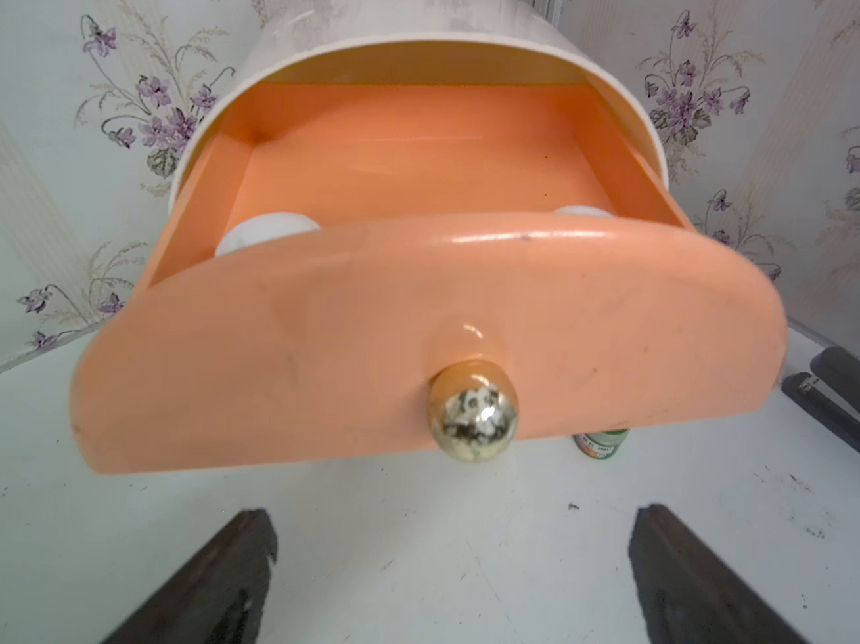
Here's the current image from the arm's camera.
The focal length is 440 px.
Prompt: How far back from the lens is the knob at (x=472, y=419)? Use inches. Roughly is fine.
Response: 4

Prompt: gripper axis vs the knob at (x=472, y=419): inside 1.1 in? Reply YES or NO.
Response: YES.

Prompt: Please tell me the depth of the peach drawer at (x=434, y=324) as seen from the camera. Use inches. Roughly is fine.
Response: 4

